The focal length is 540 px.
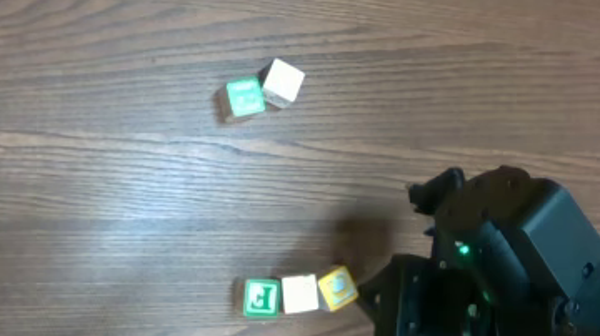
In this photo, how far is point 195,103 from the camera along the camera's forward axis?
0.473m

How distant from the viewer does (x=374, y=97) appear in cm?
54.3

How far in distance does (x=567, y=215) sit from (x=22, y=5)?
1.389 ft

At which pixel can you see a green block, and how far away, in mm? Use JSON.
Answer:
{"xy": [260, 298], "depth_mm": 446}

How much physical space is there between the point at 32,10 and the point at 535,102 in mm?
521

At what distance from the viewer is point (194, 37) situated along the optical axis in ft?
1.576

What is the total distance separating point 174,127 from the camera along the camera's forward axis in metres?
0.463

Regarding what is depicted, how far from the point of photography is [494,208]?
30.3 cm

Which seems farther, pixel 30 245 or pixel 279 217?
pixel 279 217

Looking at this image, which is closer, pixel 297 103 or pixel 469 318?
pixel 469 318

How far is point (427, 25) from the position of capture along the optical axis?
1.896ft

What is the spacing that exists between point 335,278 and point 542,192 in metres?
0.222

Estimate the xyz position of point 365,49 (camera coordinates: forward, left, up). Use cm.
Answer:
(54.6, -6.4, 11.9)

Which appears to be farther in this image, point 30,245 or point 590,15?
point 590,15

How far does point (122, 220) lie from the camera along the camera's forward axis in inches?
17.23

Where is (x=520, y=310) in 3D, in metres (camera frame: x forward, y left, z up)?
(0.322, -0.125, -0.081)

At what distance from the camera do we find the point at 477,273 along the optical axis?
0.322m

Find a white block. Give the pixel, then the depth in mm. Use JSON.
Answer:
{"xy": [299, 293], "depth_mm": 457}

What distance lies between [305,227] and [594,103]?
1.273 ft
